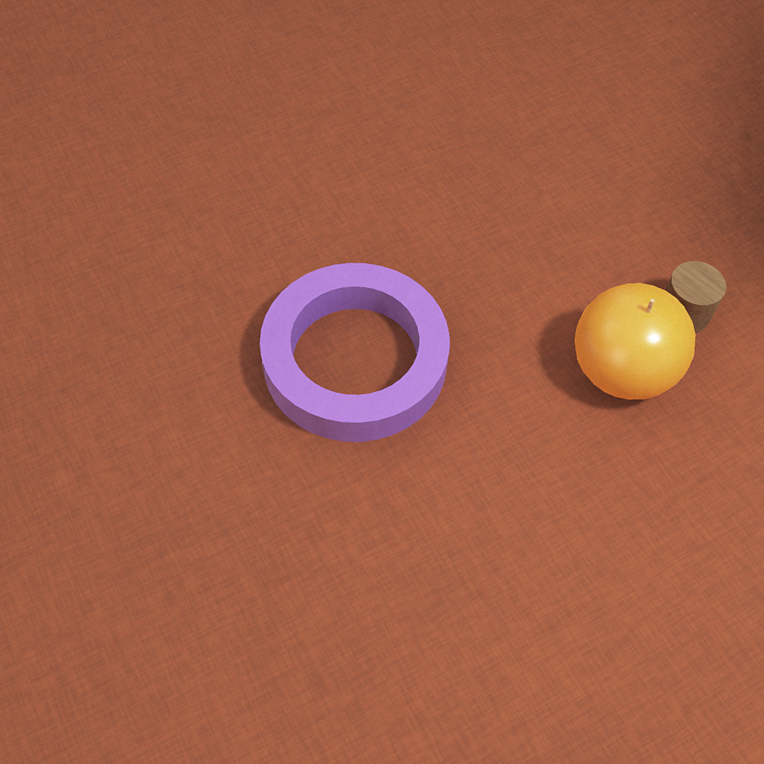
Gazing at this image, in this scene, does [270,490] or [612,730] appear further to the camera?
[270,490]

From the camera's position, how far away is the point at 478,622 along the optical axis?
0.516 metres

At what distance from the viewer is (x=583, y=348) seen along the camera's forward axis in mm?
560

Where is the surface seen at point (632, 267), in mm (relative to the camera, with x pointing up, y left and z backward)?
(75, -163, -637)

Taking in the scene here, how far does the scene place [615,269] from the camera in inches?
25.04

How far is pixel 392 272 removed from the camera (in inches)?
23.68

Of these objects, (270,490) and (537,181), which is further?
(537,181)

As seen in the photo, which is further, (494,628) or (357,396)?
(357,396)

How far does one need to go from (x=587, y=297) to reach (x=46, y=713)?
0.395 m

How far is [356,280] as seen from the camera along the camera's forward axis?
59.8cm

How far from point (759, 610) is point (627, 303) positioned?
180mm

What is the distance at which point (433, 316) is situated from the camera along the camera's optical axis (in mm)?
585

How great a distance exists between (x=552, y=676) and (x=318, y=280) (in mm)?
265

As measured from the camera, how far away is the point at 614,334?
54.2 centimetres

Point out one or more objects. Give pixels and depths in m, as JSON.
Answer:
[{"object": "cylinder", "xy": [697, 290], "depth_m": 0.589}]

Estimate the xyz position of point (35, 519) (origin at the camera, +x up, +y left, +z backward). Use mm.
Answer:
(-76, 192, -541)

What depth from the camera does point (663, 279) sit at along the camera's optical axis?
0.633 meters

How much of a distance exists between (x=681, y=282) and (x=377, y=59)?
0.960 feet
